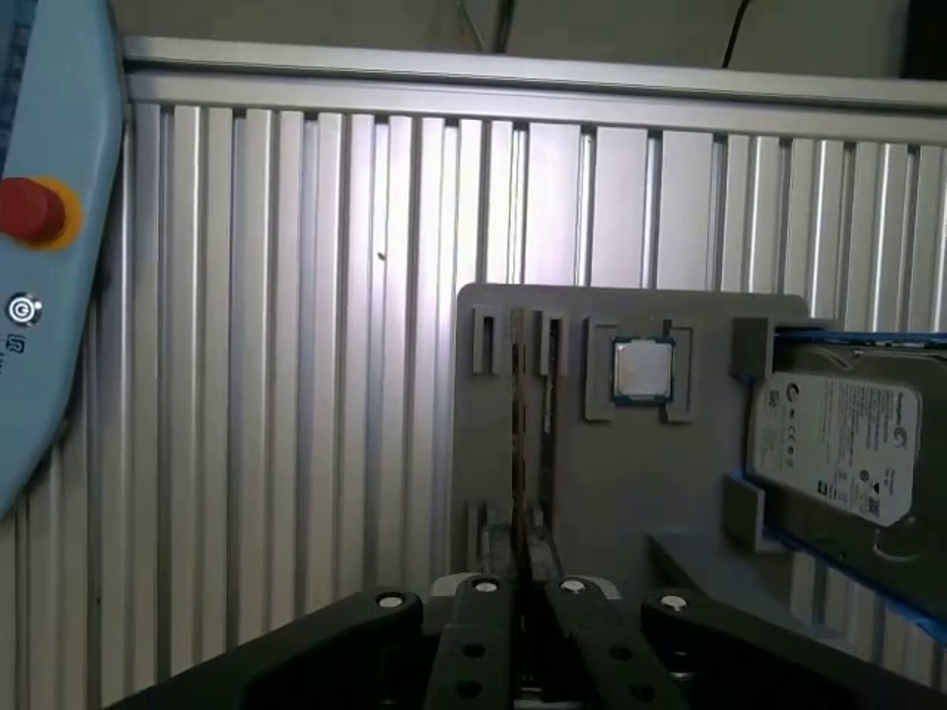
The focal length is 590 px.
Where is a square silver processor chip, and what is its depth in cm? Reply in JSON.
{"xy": [642, 380], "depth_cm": 32.5}
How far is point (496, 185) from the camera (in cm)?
33.5
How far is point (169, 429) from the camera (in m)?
0.334
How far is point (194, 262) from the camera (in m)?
0.329
